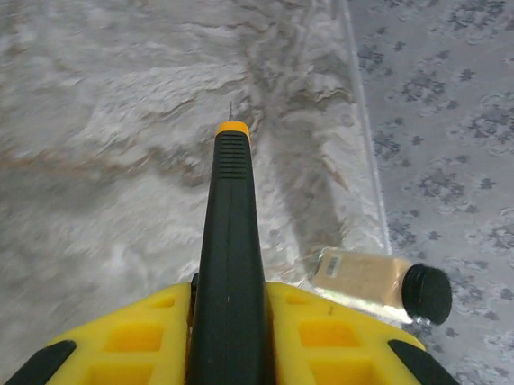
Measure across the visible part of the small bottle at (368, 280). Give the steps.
Real span ~ 10.7 cm
Opposite edges: (319, 266), (451, 304)
Span in the image = sqrt((451 - 319)**2 + (304 - 266)**2) = 137 px
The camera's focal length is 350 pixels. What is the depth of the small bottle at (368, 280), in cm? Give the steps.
Distance = focal length * real span / span in the image = 350 * 10.7 / 137 = 27.3 cm
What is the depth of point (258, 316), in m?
0.065
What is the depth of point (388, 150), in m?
0.451
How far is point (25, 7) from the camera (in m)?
0.235
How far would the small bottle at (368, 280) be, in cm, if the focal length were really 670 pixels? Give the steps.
Distance = focal length * real span / span in the image = 670 * 10.7 / 137 = 52.3 cm
